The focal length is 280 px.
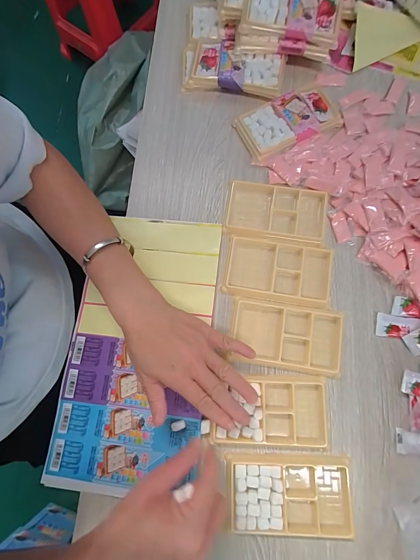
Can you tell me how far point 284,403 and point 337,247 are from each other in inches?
8.22

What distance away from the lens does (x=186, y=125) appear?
438mm

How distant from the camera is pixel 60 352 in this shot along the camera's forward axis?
35.8 cm

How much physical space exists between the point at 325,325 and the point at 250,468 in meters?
0.186

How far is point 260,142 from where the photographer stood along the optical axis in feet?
1.326

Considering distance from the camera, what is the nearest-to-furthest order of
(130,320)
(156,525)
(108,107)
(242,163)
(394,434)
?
(156,525), (130,320), (394,434), (242,163), (108,107)

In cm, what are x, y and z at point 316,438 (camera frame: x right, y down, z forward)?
(12.1, 18.0, 31.8)

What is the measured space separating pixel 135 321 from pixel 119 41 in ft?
3.889

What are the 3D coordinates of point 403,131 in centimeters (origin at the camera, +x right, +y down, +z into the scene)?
(27.5, -21.0, 40.8)

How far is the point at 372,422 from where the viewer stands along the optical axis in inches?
12.85

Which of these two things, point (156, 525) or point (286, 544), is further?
point (286, 544)

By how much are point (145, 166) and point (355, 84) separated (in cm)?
34.4

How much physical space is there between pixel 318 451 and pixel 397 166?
374 millimetres

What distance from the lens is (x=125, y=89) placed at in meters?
1.000

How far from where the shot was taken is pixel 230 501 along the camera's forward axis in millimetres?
302

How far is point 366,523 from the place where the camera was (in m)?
0.300

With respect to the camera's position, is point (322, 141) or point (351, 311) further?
point (322, 141)

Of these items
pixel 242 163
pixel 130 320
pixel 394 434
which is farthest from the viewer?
pixel 242 163

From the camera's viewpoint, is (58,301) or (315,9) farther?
(315,9)

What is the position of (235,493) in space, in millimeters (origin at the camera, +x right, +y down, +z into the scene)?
(27, 232, 304)

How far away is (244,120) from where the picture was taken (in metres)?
0.408

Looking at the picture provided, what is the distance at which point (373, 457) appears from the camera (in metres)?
0.315

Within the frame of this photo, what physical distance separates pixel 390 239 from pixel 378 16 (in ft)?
1.251
